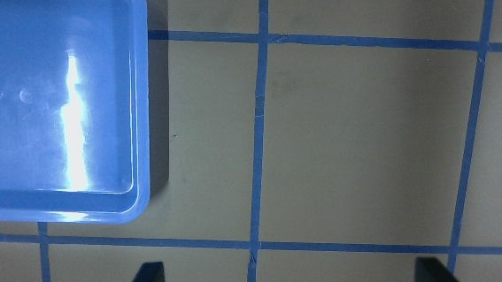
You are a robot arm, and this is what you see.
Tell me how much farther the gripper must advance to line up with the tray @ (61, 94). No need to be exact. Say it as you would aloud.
twenty-nine centimetres
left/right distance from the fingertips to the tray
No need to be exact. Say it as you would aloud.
twenty-two centimetres left
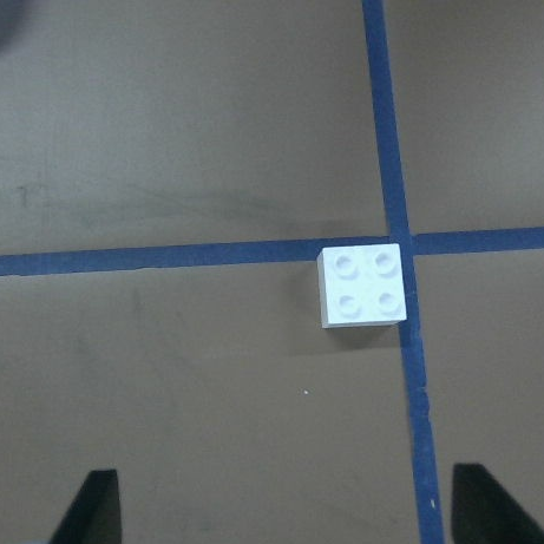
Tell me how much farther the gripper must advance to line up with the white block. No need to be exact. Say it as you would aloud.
seven centimetres
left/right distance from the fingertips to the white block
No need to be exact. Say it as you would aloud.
four centimetres right
